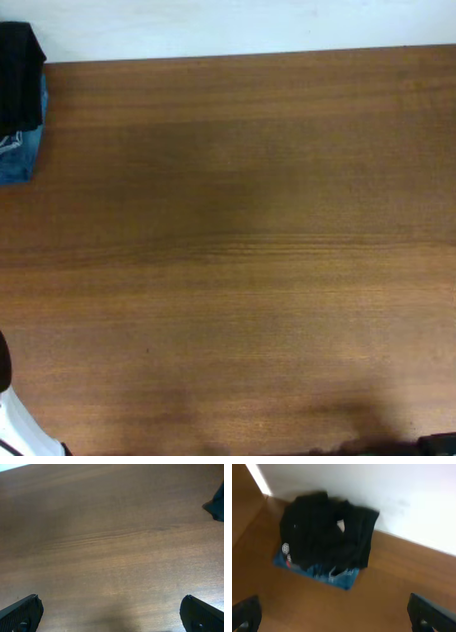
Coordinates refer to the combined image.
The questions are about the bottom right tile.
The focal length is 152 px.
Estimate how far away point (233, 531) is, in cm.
54.0
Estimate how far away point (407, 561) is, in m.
0.545
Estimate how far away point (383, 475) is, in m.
0.383
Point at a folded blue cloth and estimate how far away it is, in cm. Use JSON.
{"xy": [338, 576], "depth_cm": 46.1}
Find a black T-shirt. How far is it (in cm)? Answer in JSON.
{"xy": [325, 534], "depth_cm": 40.8}
